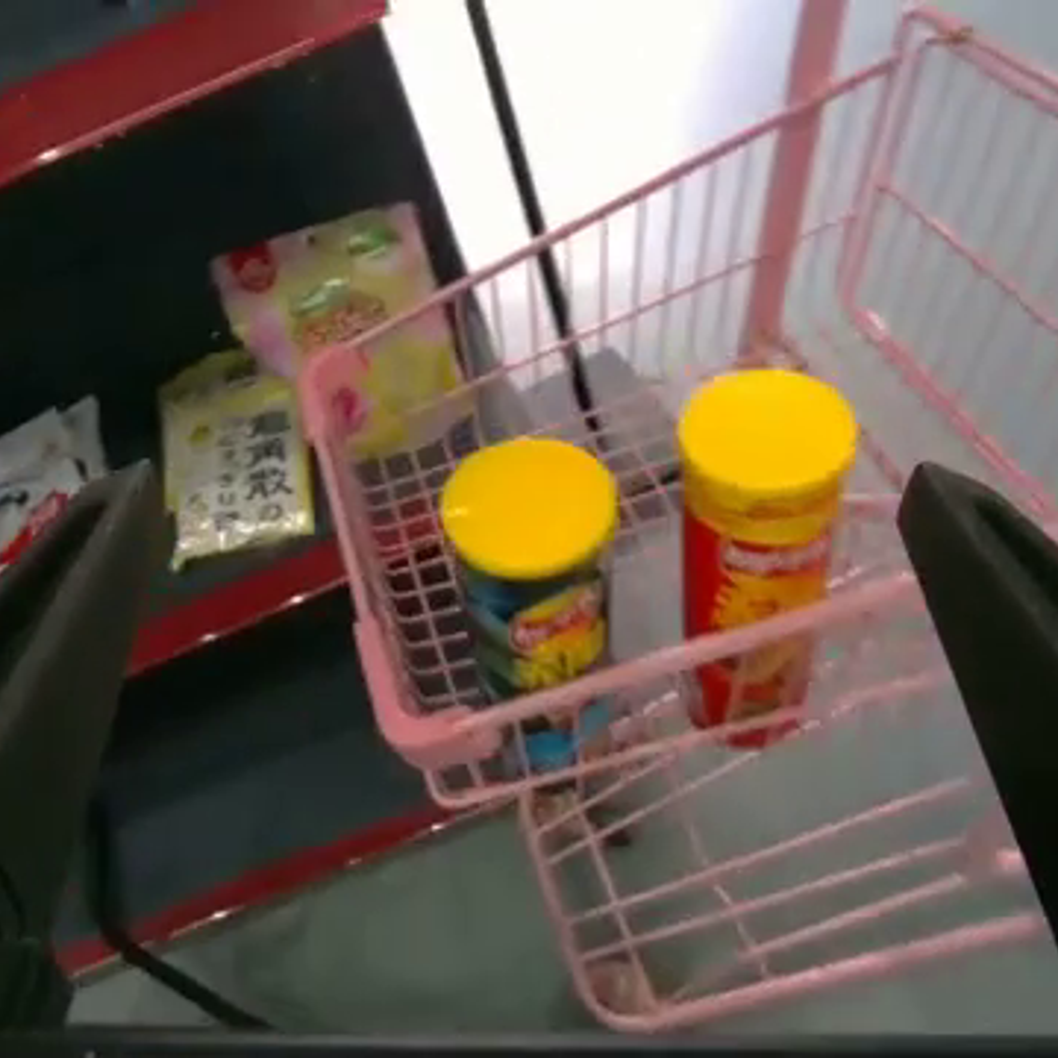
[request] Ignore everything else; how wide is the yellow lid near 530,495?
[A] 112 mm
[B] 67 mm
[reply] [B] 67 mm
